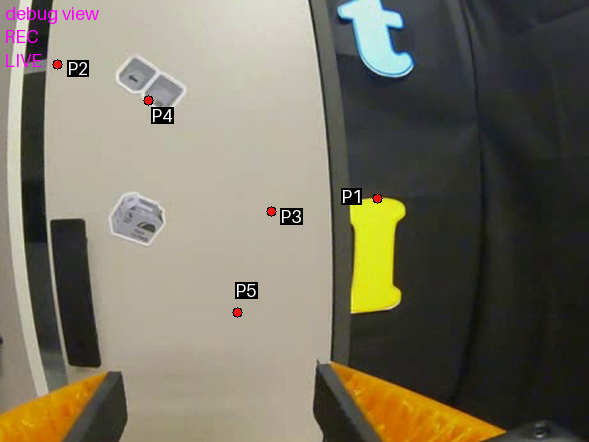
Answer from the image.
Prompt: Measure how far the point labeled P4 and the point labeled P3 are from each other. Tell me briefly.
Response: Best guess: 15 centimetres.

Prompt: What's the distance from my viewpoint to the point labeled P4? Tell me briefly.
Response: 33 centimetres.

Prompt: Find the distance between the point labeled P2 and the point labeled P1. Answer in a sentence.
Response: It comes to 84 centimetres.

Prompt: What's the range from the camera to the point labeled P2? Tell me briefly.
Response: Maybe 31 centimetres.

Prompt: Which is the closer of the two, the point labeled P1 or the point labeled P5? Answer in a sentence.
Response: Pretty sure it's the point labeled P5.

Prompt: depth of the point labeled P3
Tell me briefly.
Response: Estimated at 35 centimetres.

